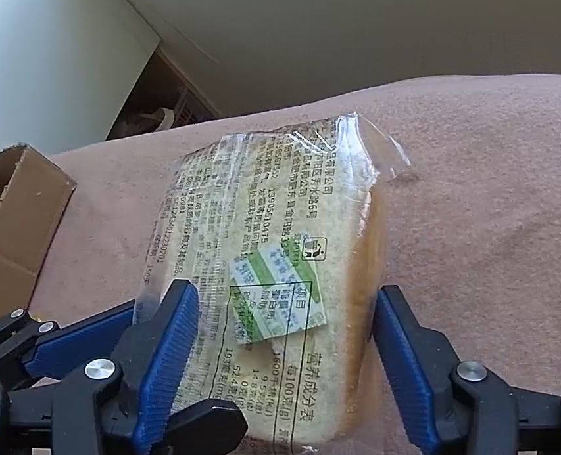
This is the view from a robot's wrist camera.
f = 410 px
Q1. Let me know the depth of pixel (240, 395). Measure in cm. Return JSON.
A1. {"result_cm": 10.8}

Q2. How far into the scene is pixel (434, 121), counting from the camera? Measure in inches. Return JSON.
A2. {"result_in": 7.5}

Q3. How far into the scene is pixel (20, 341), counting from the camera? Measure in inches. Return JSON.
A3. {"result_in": 5.0}

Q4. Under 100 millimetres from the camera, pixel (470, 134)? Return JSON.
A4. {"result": false}

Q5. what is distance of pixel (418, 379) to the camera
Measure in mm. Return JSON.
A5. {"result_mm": 80}

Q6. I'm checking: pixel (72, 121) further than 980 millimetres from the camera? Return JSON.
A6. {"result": false}

